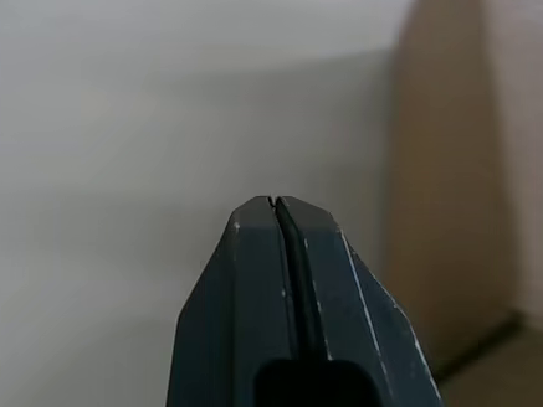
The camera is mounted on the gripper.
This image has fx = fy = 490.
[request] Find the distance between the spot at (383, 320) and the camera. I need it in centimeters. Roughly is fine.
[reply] 6 centimeters.
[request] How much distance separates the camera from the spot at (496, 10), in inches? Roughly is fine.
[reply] 4 inches.
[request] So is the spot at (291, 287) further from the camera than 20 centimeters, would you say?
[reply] Nope.
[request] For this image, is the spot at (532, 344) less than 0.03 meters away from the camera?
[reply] Nope.
